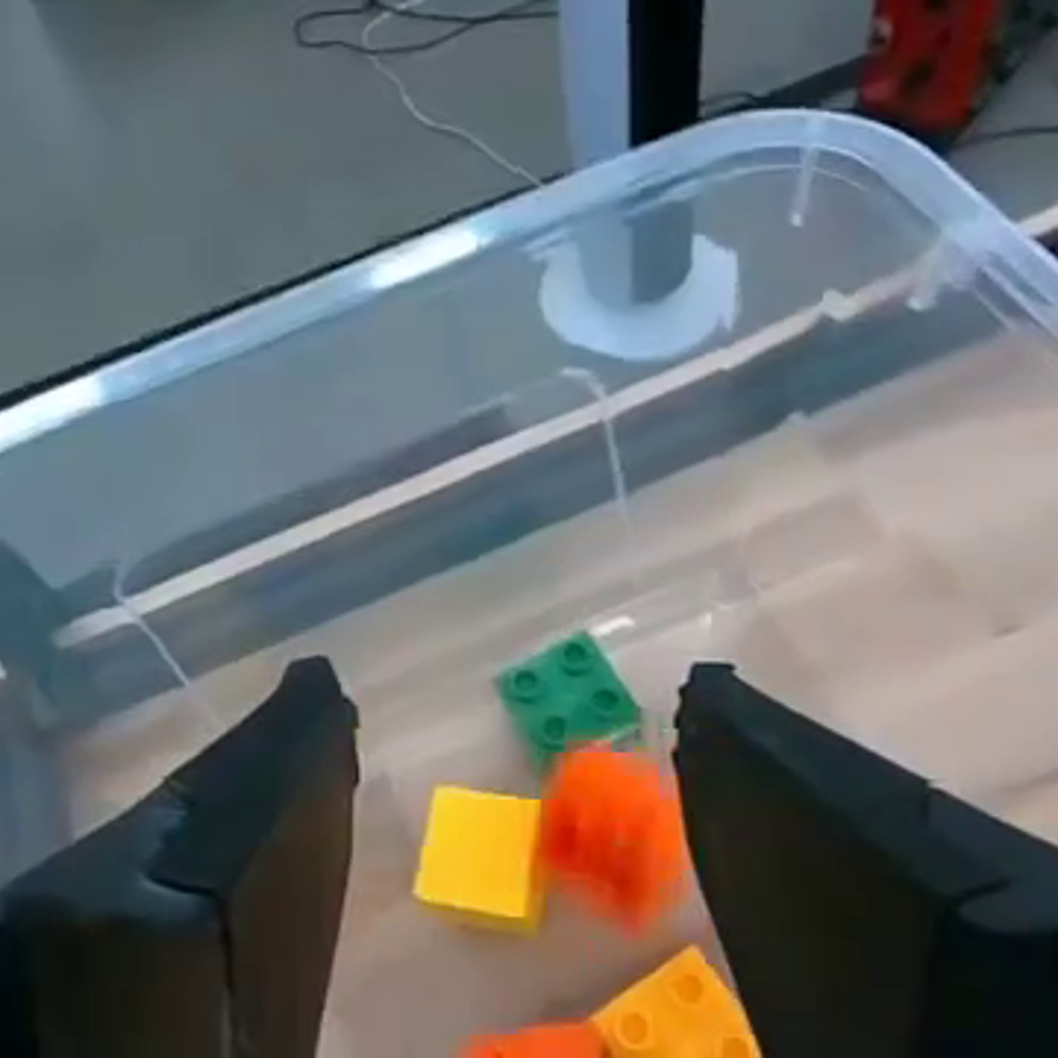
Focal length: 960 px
Operator: After releasing the yellow cube @ (477,877), which way in the camera image should the wrist move to get to the yellow block @ (674,1015), left or right?
Robot: right
Operator: If the camera image were flipped horizontally, on which side of the yellow block @ (674,1015) would the yellow cube @ (477,877) appear, right or left?
Robot: right
Operator: If the picture loses rows of pixels from its bottom, does the yellow block @ (674,1015) outlast the green block @ (562,692)?
Robot: no
